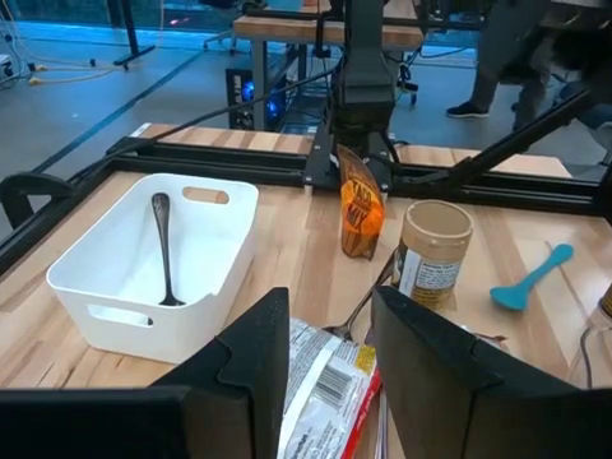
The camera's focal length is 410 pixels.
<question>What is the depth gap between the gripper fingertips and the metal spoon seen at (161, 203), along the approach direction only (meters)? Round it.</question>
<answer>0.36 m</answer>
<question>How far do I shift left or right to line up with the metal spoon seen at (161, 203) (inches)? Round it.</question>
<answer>Left: 7 in</answer>
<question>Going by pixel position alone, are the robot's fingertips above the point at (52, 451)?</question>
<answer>Yes</answer>
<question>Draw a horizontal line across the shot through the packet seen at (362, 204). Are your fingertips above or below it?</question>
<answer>Below</answer>
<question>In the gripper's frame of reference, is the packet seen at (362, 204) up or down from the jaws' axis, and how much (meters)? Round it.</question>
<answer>Down: 0.07 m</answer>
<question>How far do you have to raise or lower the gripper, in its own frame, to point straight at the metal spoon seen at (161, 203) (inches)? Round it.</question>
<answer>Down: 3 in</answer>
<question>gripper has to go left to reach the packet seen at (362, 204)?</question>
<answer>No</answer>
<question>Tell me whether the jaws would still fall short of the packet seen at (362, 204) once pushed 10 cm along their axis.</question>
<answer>Yes</answer>
